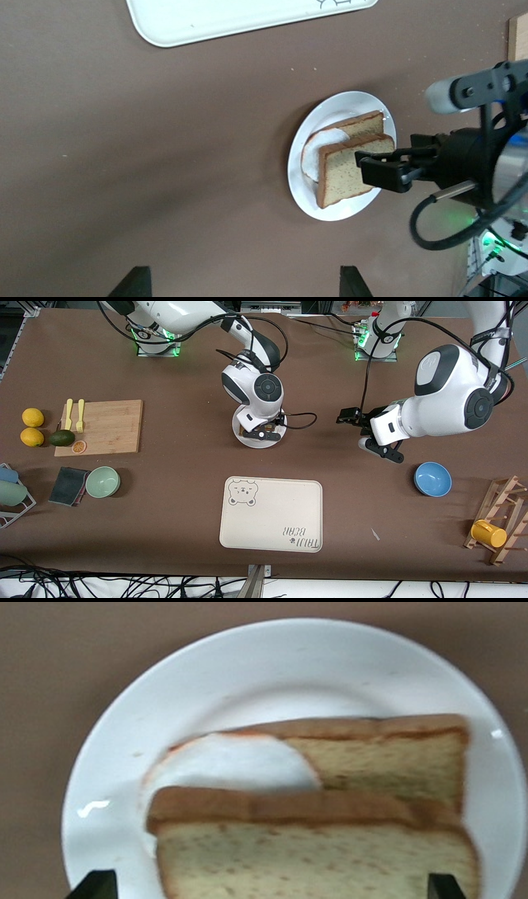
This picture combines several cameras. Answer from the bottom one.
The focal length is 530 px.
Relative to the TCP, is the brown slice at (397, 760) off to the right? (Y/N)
Y
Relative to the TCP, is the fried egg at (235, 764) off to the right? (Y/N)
N
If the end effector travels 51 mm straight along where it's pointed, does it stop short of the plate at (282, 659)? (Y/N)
Y
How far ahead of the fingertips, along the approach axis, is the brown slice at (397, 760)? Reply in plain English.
Along the tool axis, the brown slice at (397, 760) sits beyond the tool tip by 7.9 cm.
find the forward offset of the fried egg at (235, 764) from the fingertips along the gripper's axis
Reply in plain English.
Ignoring sideways offset, the fried egg at (235, 764) is ahead of the fingertips along the tool axis by 8.2 cm.
